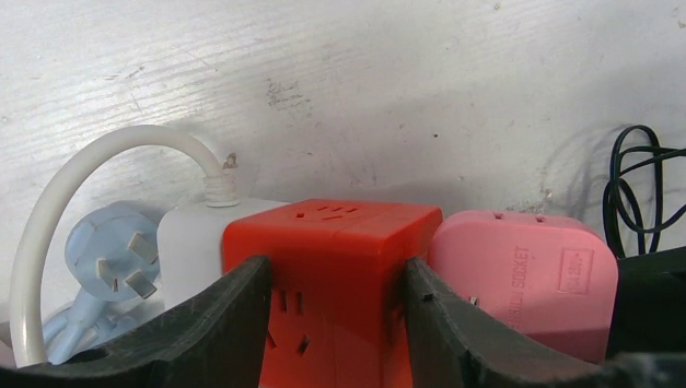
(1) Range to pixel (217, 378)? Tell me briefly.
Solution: Maybe 91 mm.
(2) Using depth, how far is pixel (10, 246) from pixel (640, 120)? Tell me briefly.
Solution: That's roughly 309 mm.
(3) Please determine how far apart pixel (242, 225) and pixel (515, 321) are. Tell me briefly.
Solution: Around 93 mm.
